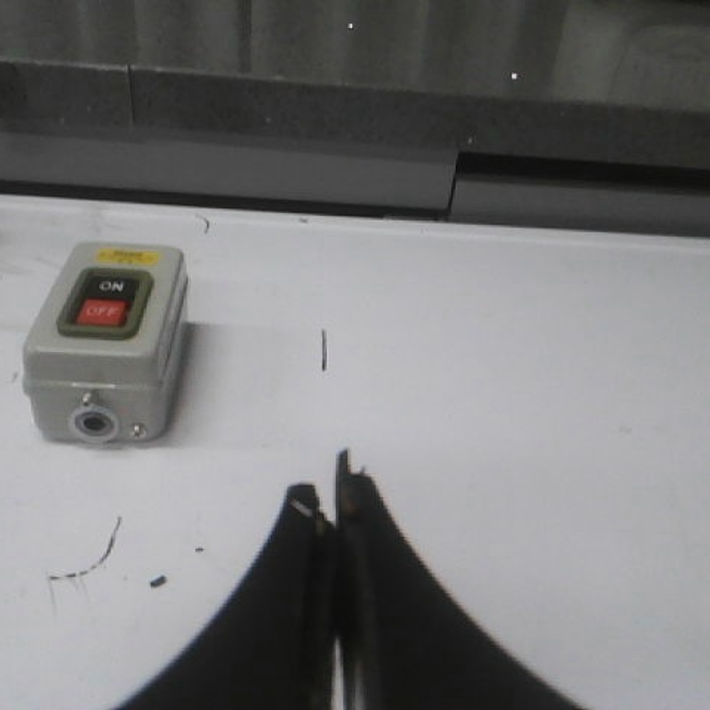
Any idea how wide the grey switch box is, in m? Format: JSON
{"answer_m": 0.070}

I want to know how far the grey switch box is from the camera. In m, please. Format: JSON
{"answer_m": 0.305}

